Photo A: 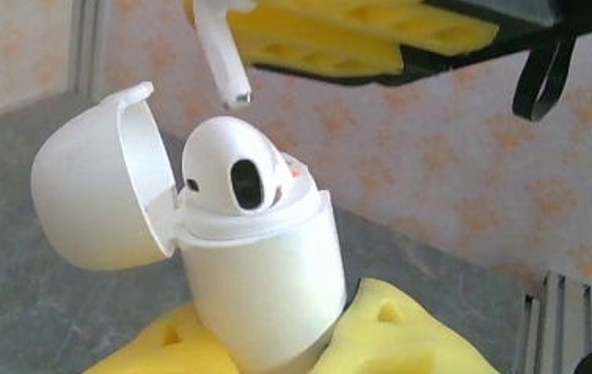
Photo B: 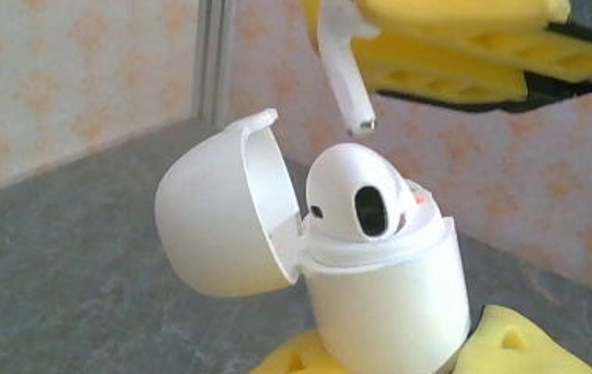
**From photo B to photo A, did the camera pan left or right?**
right

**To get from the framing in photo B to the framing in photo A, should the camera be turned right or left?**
right

